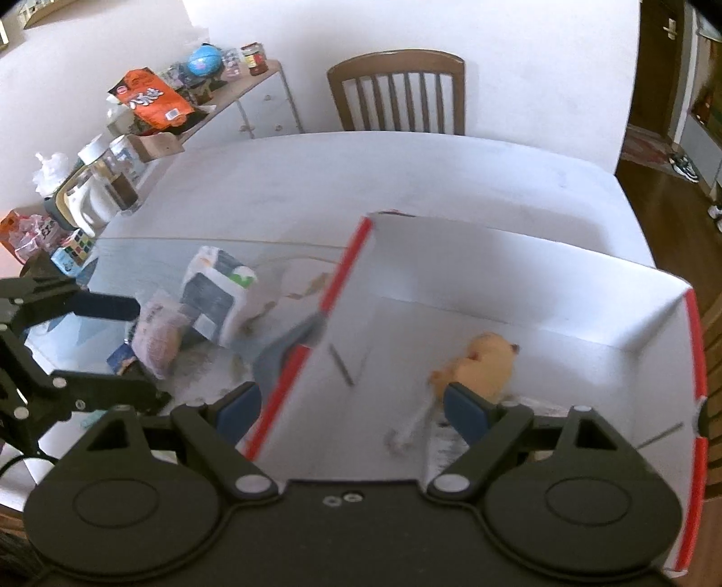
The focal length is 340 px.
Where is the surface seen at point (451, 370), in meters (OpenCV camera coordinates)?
(0.070, 0.045, 0.234)

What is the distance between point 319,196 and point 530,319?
337 millimetres

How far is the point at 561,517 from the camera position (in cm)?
4.0

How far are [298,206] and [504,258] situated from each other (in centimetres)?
32.3

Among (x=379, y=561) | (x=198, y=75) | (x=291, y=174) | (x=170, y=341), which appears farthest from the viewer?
(x=198, y=75)

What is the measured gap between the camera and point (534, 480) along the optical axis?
0.051 m

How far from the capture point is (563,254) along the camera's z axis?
0.210 meters

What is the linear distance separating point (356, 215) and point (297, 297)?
0.142 m

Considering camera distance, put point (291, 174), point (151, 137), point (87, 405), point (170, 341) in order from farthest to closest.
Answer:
point (151, 137) > point (291, 174) > point (170, 341) > point (87, 405)

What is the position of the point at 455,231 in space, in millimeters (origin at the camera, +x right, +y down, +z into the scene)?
(75, -58, 239)

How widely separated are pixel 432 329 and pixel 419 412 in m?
0.084

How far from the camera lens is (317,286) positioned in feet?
1.226

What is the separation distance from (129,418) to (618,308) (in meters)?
0.320

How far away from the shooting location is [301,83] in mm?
1086

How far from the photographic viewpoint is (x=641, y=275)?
18.3 centimetres

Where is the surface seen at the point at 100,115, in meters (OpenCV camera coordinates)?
(-0.798, -0.604, 0.685)

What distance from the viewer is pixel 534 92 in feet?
2.734

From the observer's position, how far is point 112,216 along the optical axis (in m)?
0.634

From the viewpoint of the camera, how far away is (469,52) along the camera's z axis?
2.639 ft

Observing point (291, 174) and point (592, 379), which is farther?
point (291, 174)

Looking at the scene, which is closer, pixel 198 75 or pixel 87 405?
pixel 87 405

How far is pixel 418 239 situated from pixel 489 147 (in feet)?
1.128

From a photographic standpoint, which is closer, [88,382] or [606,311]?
[88,382]
